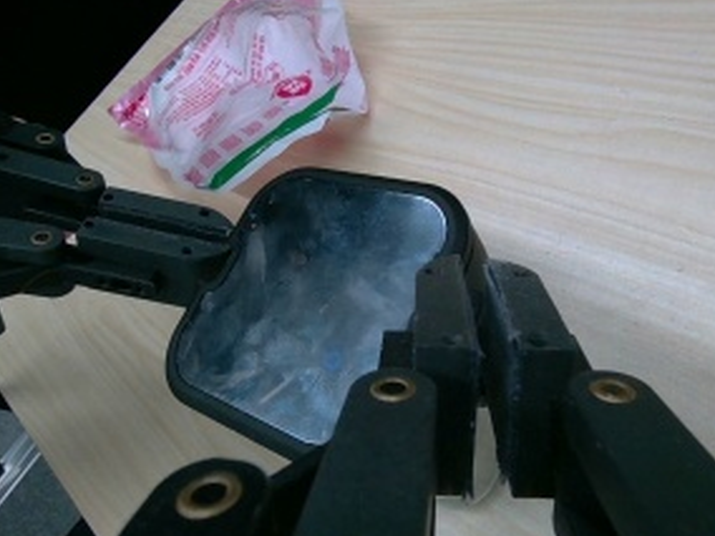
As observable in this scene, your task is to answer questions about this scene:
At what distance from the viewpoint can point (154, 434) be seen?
0.268 meters

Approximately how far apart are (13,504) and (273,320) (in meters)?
1.392

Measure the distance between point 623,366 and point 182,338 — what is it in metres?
0.139

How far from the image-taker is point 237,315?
6.14 inches

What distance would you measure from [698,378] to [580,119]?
0.124m

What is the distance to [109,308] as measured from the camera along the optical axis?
1.091ft

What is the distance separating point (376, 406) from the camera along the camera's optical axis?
0.215ft

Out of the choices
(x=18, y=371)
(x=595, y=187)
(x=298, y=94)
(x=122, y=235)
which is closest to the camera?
(x=122, y=235)

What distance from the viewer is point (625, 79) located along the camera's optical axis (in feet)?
0.757

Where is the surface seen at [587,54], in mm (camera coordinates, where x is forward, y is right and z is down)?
(248, 110, -102)

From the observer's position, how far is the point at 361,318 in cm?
11.7

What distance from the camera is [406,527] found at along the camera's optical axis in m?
0.049

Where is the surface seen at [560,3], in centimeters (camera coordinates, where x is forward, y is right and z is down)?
(27.4, 10.6, -13.8)

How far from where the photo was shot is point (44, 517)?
1.192 meters

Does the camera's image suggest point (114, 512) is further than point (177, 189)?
No

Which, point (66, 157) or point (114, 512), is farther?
point (114, 512)

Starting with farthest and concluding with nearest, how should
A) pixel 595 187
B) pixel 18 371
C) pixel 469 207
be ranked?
pixel 18 371, pixel 469 207, pixel 595 187

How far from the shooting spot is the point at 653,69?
0.226 meters

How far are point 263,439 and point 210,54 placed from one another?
12.05 inches

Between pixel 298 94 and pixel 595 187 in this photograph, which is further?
pixel 298 94

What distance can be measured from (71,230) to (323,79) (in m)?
0.150

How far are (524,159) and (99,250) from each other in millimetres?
170

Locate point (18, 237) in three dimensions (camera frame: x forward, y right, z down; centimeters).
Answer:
(15.7, -8.9, -0.8)
